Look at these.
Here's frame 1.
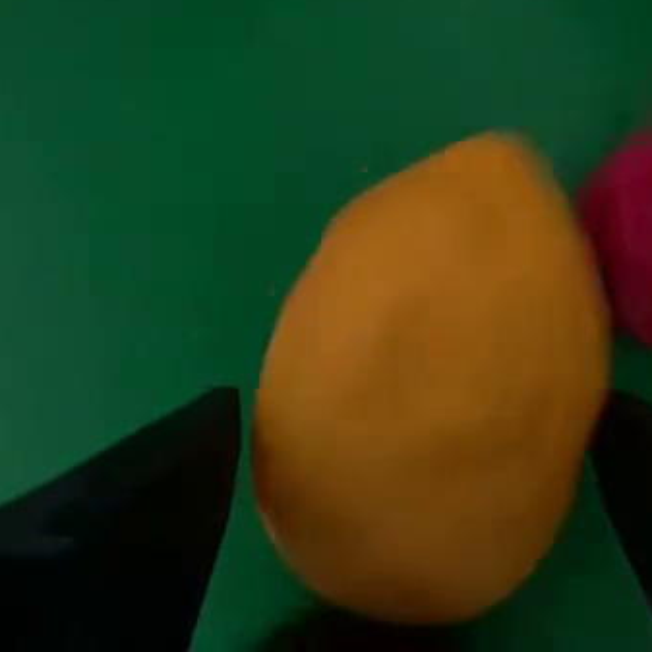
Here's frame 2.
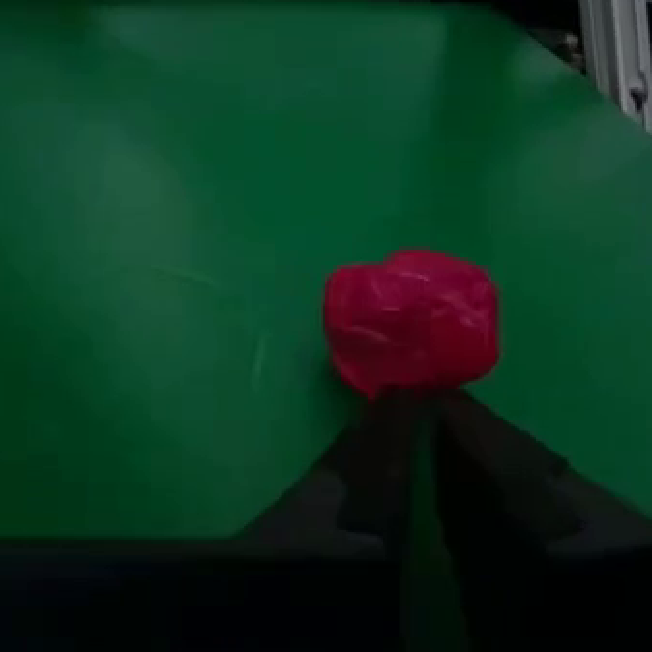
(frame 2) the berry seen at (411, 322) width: 30 millimetres
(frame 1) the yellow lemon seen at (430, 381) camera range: 87 millimetres
